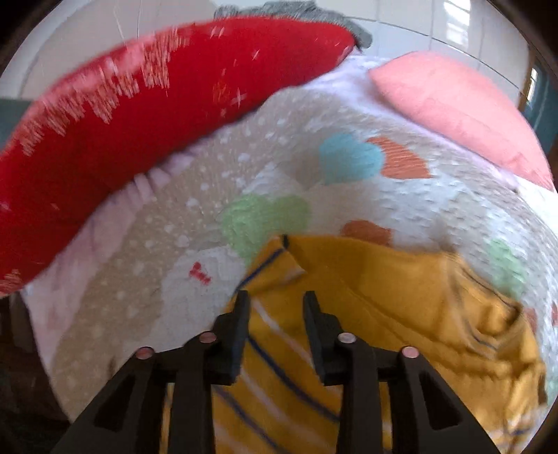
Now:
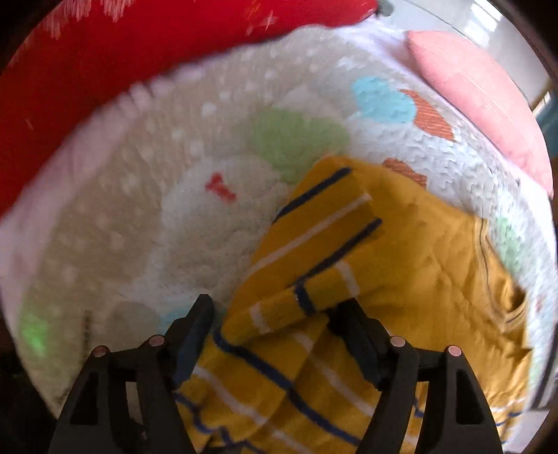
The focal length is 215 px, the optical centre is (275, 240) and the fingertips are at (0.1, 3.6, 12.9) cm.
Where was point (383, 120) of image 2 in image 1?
[348, 180]
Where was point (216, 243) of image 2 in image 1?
[197, 315]
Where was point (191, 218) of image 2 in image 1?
[180, 296]
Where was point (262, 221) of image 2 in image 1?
[229, 299]
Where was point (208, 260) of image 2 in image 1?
[191, 327]
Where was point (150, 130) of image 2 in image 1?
[149, 224]
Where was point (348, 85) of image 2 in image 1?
[314, 150]
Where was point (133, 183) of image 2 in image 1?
[140, 268]
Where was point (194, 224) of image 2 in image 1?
[182, 301]
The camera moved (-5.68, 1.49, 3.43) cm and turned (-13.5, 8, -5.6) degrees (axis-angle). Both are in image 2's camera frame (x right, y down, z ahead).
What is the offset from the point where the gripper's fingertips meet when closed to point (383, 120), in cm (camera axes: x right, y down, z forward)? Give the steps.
Same point in image 1: (348, 180)
Lens distortion: too large to triangulate
Depth ~ 18.4 cm
Right of the camera ~ 11.7 cm
Down from the camera ~ -13.0 cm
Offset = (right, down, depth) - fingertips = (11.7, -13.0, 18.4) - (0.1, 3.6, 12.9) = (11.6, -16.6, 5.5) cm
If I closed now, would that point be between the fingertips? no
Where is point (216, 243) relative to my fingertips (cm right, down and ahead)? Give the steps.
Same point in image 1: (197, 315)
Lens distortion: too large to triangulate
Depth ~ 13.0 cm
Right of the camera = (x - centre x) * depth / focal length = (216 - 275) * 13.0 / 215 = -3.6 cm
Down from the camera = (y - centre y) * depth / focal length = (243 - 240) * 13.0 / 215 = 0.2 cm
Offset = (right, down, depth) - fingertips = (-3.6, 0.2, 13.0) - (0.1, 3.6, 12.9) = (-3.7, -3.4, 0.1) cm
If I closed now, would that point be between the fingertips? no
